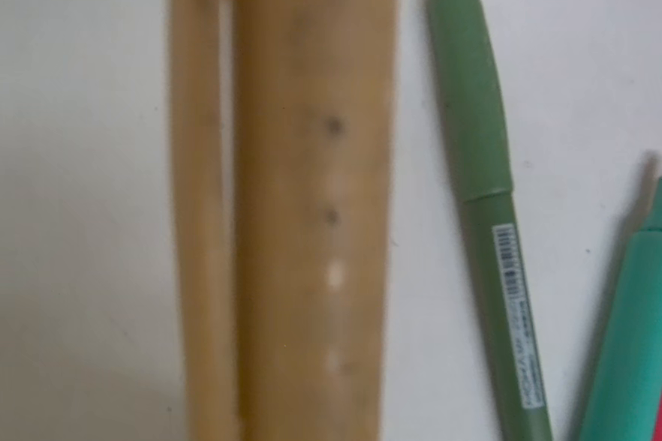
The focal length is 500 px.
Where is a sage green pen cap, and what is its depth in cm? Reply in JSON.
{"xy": [470, 94], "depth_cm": 12.9}
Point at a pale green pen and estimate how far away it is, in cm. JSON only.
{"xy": [615, 435], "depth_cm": 12.9}
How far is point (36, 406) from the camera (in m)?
0.102
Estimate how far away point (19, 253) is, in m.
0.104
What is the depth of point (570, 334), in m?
0.139
